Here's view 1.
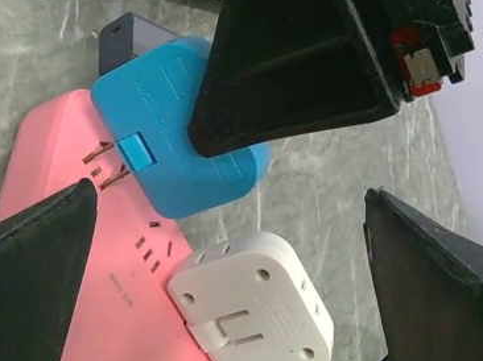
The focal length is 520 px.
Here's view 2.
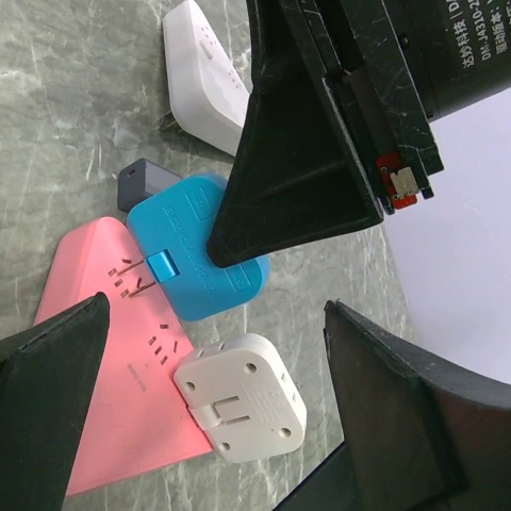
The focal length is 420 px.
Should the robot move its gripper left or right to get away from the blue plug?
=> right
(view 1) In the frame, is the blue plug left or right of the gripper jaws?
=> left
